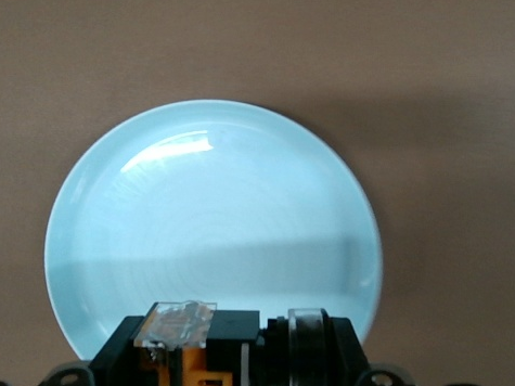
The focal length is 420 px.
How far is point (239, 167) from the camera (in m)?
0.233
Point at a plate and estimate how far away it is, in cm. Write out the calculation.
Pixel: (207, 201)
Opposite edges: (47, 235), (371, 213)
Span in pixels = sqrt((371 - 47)**2 + (235 - 213)**2) = 325 px
Actual span ~ 17.7 cm
Depth = focal length * actual span / span in pixels = 420 * 17.7 / 325 = 22.9 cm
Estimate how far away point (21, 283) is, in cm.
25.2
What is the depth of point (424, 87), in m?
0.233
